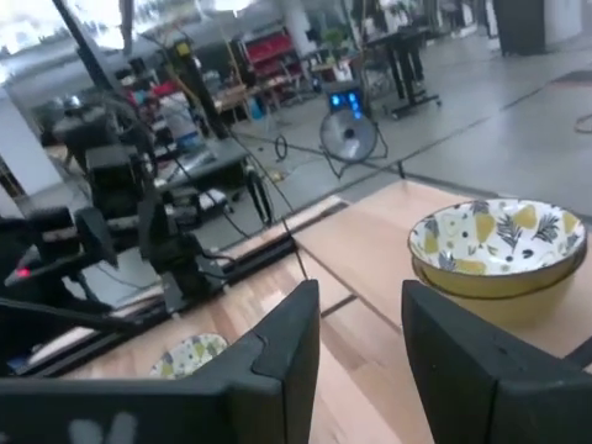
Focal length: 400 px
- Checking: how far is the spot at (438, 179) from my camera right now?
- The z-distance from the camera to the spot at (438, 179) is 296 cm.
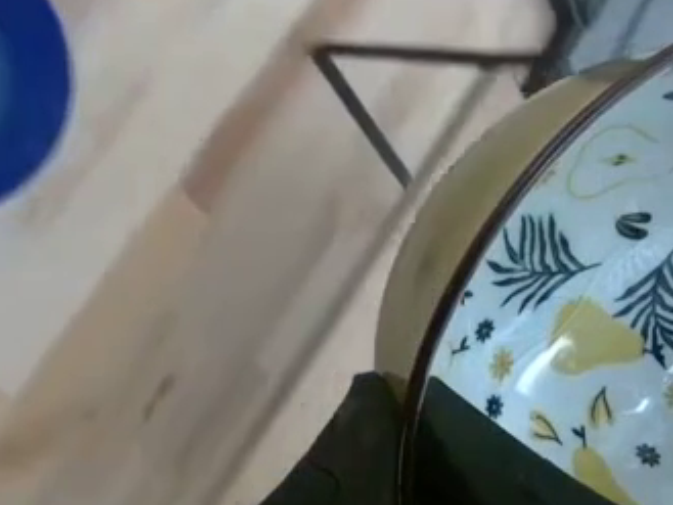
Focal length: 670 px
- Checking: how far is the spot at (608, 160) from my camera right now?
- The z-distance from the camera to the spot at (608, 160) is 14 cm.
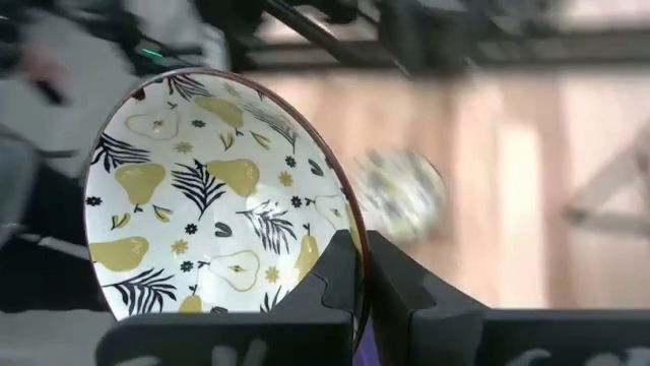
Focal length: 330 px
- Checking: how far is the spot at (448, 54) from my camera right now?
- The z-distance from the camera to the spot at (448, 54) is 50 cm.
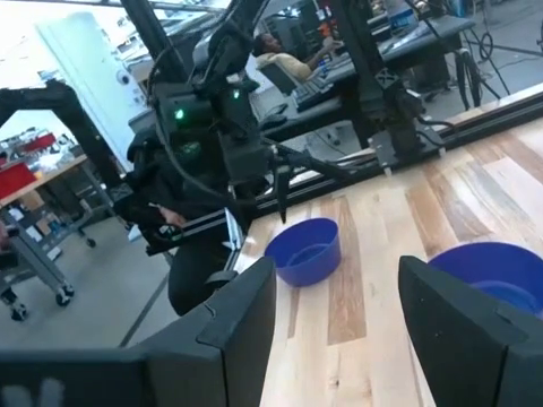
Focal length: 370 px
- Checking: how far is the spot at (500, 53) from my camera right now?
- The z-distance from the camera to the spot at (500, 53) is 343 cm.
